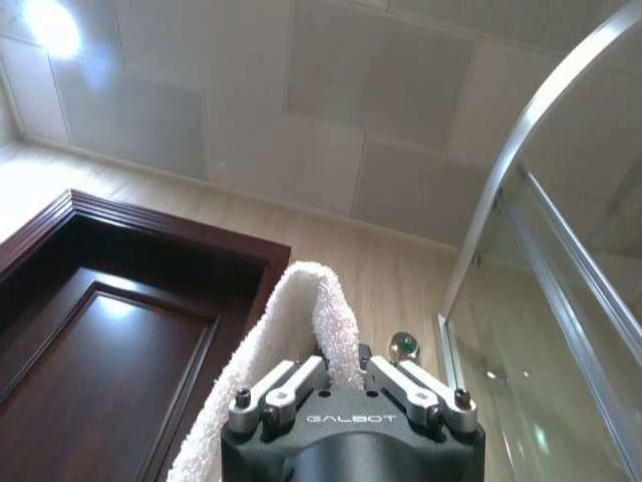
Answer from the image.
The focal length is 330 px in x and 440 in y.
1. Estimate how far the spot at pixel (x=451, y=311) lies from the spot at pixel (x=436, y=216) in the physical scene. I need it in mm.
368 mm.
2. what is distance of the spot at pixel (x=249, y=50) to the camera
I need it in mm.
1118 mm.
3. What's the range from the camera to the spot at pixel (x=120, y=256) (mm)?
1155 mm.
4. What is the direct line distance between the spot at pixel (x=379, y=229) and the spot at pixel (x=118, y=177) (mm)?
1072 mm.
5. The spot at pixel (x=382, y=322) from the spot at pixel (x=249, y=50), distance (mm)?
821 mm.
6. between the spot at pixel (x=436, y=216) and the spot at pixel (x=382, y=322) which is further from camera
The spot at pixel (x=436, y=216).
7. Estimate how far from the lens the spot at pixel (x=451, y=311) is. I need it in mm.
998 mm.
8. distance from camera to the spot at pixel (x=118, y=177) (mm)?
1317 mm.
